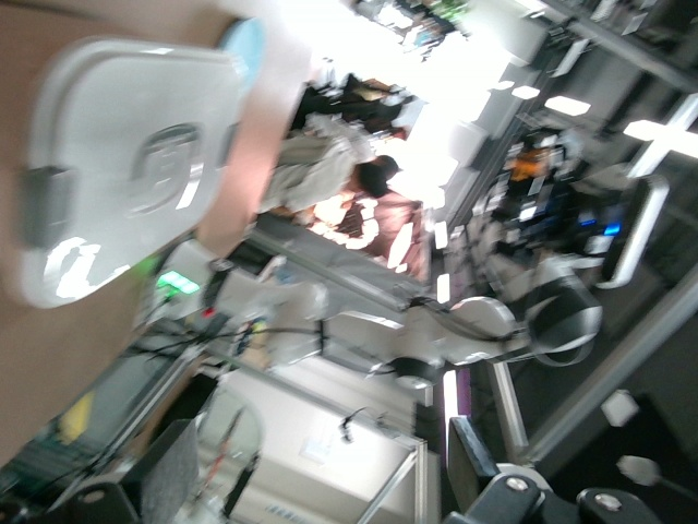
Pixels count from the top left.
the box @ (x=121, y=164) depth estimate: 0.376 metres.
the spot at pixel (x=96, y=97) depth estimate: 0.310 metres.
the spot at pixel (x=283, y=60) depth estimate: 1.064 metres.
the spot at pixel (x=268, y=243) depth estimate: 1.565 metres.
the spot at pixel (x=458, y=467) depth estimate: 0.134 metres.
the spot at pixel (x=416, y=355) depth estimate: 0.833 metres.
